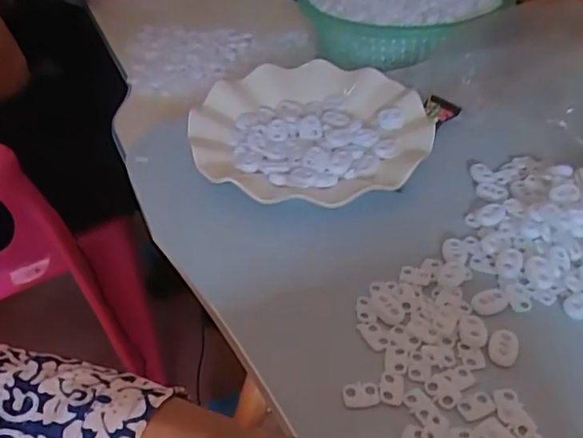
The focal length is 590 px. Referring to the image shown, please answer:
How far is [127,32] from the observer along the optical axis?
903mm

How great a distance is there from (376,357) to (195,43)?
589mm

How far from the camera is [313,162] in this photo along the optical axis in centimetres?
41.8

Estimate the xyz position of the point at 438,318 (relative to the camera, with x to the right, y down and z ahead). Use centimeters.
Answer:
(8.4, 5.6, 33.6)

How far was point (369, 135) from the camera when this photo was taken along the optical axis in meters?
0.45

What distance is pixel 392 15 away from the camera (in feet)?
1.99

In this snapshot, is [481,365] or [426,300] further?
[426,300]

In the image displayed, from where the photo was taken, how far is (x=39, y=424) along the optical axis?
254 mm

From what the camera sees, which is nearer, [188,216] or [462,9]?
[188,216]

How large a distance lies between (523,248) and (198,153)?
0.23 meters

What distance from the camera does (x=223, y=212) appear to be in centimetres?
41.8

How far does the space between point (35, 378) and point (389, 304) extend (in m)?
0.19

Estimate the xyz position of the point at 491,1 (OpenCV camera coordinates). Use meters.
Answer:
(0.219, -0.238, 0.649)

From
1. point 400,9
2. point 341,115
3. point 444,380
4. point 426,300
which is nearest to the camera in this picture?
point 444,380

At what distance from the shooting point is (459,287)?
351 mm

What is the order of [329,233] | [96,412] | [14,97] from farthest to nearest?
[14,97] → [329,233] → [96,412]

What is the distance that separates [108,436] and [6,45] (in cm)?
67.8

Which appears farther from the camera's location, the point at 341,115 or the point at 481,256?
the point at 341,115

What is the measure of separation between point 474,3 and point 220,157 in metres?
0.38

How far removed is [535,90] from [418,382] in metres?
0.31

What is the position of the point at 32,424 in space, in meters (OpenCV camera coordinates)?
(-0.112, 0.088, 0.255)

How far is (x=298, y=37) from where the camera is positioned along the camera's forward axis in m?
0.81

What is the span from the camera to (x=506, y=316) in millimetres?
342
